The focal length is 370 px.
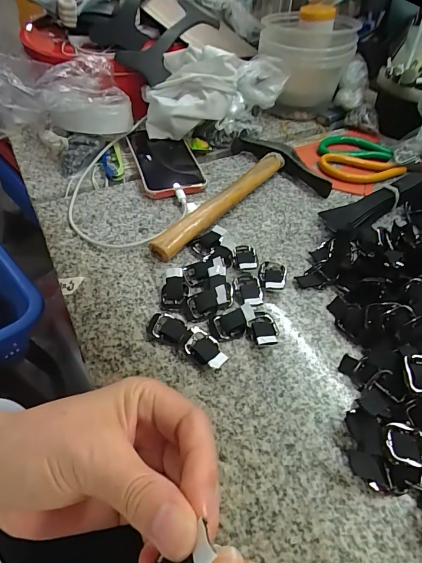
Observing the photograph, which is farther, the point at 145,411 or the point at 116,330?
the point at 116,330

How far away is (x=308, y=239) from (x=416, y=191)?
5.64 inches

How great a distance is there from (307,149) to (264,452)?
0.414 m

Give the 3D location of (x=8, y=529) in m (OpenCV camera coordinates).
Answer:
(-0.098, 0.120, 0.178)

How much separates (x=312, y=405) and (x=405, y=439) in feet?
0.201

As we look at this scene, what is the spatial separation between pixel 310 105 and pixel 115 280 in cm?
41.9

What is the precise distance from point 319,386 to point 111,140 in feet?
1.290

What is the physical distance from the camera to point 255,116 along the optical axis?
542 mm

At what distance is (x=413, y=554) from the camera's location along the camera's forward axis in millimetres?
215

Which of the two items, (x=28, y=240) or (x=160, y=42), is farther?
(x=28, y=240)

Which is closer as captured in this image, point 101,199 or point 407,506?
point 407,506

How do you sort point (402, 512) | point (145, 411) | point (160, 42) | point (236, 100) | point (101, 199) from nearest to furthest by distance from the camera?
point (145, 411) < point (402, 512) < point (101, 199) < point (236, 100) < point (160, 42)

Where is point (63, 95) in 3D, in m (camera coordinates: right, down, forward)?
(-0.169, -0.213, 0.421)

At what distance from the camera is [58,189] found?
43.9 centimetres

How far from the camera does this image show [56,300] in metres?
0.754

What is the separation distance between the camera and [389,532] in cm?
22.1

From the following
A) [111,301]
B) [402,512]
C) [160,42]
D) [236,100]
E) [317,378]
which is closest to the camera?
[402,512]

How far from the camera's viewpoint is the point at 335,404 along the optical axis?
27.3cm

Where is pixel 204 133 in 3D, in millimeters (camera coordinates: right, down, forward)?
(-9, -197, 493)

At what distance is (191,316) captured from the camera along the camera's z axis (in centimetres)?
31.8

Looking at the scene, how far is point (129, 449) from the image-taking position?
6.45 inches

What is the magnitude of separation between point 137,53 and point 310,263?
1.259 ft

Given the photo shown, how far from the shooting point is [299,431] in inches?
10.18
